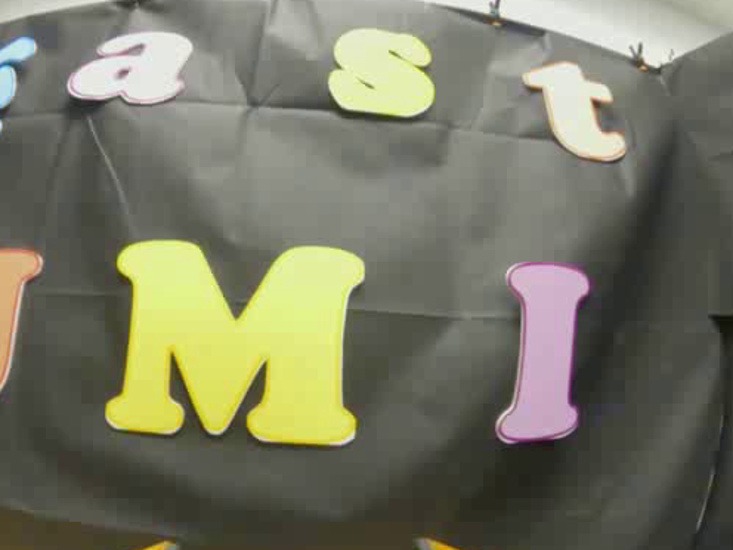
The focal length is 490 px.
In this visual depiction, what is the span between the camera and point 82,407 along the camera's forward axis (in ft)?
1.827

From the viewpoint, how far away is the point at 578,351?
2.373 ft

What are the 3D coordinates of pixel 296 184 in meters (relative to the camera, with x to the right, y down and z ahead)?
(-0.102, -0.159, 0.708)

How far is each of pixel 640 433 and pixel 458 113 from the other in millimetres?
724

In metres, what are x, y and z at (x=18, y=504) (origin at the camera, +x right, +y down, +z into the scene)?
(-0.516, 0.370, 0.486)

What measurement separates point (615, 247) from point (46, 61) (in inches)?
44.33

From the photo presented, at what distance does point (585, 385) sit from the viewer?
2.335ft

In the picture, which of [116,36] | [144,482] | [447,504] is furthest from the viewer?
[116,36]

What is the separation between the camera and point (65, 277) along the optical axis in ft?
1.971

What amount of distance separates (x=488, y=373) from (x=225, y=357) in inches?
15.10

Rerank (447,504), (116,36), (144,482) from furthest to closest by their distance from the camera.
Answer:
(116,36) > (447,504) > (144,482)

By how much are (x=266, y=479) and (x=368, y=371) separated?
22.5cm

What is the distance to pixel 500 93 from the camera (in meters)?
0.865

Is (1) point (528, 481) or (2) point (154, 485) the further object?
(1) point (528, 481)

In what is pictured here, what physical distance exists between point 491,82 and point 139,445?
0.963 meters

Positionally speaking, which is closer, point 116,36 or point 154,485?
point 154,485

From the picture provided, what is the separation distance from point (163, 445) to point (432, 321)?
0.437 meters

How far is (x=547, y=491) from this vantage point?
2.188 ft

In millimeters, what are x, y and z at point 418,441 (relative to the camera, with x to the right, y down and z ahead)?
(80, 264, 634)

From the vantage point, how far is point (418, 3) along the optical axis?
90.2 centimetres

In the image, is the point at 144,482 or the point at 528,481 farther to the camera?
the point at 528,481

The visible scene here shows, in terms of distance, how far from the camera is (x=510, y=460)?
2.165 feet

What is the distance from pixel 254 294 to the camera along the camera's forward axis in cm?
64.8
